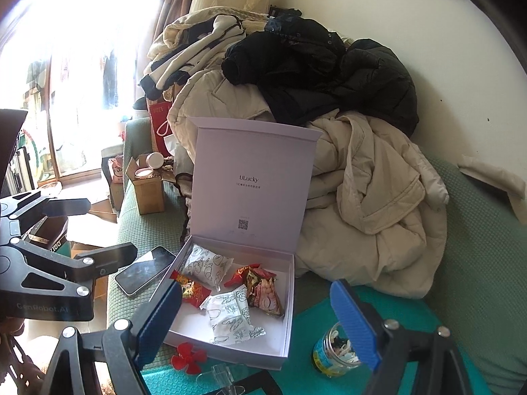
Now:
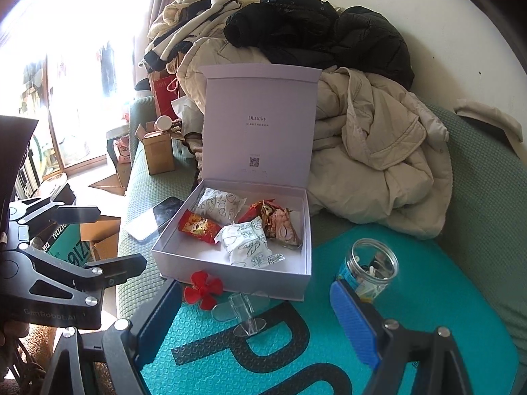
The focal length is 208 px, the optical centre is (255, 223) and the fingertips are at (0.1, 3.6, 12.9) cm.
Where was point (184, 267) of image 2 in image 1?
[171, 337]
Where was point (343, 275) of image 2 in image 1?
[319, 353]
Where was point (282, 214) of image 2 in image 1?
[267, 286]
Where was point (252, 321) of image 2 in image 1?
[232, 388]
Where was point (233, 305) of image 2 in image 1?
[215, 373]
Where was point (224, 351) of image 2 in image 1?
out of view
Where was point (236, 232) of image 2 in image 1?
[221, 305]
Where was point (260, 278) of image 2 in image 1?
[241, 355]
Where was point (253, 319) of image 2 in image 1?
[233, 386]
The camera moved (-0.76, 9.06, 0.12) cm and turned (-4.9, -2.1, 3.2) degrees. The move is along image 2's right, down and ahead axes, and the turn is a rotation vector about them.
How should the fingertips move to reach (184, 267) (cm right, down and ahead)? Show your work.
In image 1: (171, 337)
Lens distortion: too large to triangulate
Estimated depth ≈ 27.1 cm
Right of the camera ≈ -9.8 cm
Down from the camera ≈ 6.1 cm
Offset = (right, down, depth) − fingertips = (-9.8, 6.1, 27.1) − (0.1, 3.6, 12.9) = (-9.9, 2.5, 14.2) cm
Would the fingertips close on that exact spot? no
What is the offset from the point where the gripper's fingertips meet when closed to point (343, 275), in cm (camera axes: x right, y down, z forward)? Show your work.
In image 1: (319, 353)
Lens distortion: too large to triangulate
Estimated depth ≈ 25.8 cm
Right of the camera ≈ 11.9 cm
Down from the camera ≈ 7.1 cm
Offset = (right, down, depth) − fingertips = (11.9, 7.1, 25.8) − (0.1, 3.6, 12.9) = (11.8, 3.5, 12.9) cm
Would the fingertips close on that exact spot? no
